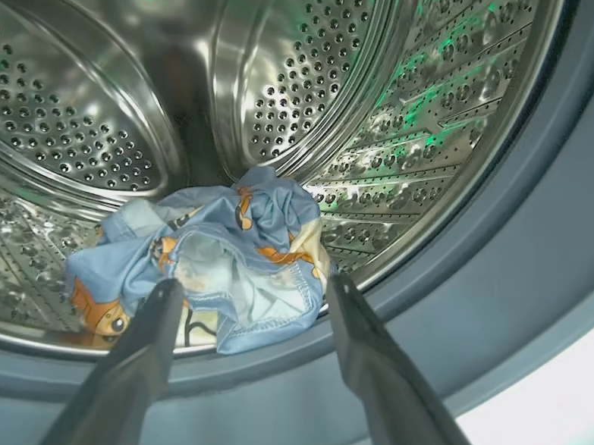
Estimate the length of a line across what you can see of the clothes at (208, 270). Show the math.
Actual span ≈ 14.6 cm
Edges: (76, 306), (320, 240)
Span in pixels = √((320 - 76)² + (306 - 240)²) = 253 px
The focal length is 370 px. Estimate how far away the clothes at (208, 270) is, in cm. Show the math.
Depth = focal length · actual span / span in pixels = 370 · 14.6 / 253 = 21.4 cm
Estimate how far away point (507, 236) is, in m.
0.153
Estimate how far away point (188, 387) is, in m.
0.189
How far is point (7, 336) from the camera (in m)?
0.166
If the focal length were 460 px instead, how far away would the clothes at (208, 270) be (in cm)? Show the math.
Depth = focal length · actual span / span in pixels = 460 · 14.6 / 253 = 26.5 cm
